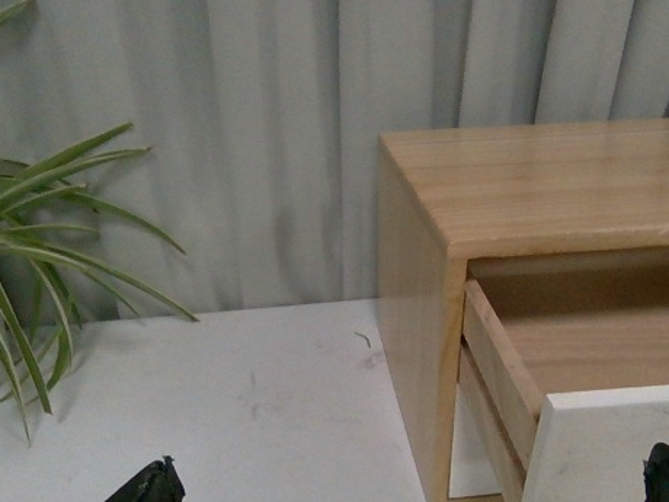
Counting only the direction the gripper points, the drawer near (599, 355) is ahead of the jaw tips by 8.7 in.
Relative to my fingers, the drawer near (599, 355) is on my right.
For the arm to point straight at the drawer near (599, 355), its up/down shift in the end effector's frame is 4.8 in down.
